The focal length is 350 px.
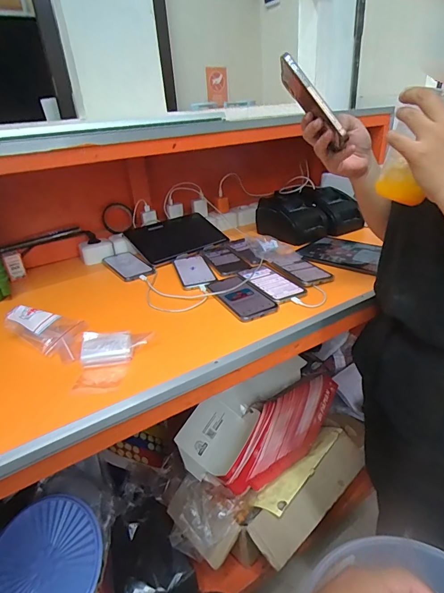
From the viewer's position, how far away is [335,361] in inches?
54.00

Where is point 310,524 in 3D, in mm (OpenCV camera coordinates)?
(213, 552, 857)

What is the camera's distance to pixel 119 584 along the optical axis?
0.825 m

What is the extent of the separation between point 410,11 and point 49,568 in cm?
198.8

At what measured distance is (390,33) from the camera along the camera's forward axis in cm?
133.3

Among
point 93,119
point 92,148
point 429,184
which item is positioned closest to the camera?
point 429,184

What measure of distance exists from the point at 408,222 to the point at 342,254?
372mm

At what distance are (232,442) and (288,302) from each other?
21.61 inches

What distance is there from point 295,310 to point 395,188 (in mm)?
275

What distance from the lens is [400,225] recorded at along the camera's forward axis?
0.524m

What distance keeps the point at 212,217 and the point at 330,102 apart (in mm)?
718

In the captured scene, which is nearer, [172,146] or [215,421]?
[172,146]

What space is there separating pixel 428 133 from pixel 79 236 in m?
0.917

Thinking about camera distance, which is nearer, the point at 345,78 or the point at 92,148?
the point at 92,148

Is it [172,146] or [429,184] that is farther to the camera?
[172,146]

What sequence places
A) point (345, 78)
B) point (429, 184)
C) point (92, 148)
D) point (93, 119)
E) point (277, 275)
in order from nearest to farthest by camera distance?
point (429, 184), point (92, 148), point (277, 275), point (93, 119), point (345, 78)

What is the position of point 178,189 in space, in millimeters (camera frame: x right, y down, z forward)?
(-130, -318, 1058)

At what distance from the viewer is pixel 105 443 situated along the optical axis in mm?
469

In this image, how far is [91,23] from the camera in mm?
860

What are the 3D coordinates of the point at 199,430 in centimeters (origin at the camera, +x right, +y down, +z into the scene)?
(-6.2, 37.9, 99.9)

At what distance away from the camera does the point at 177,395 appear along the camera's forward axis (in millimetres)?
501

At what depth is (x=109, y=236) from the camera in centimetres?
103.0

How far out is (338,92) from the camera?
4.508 ft
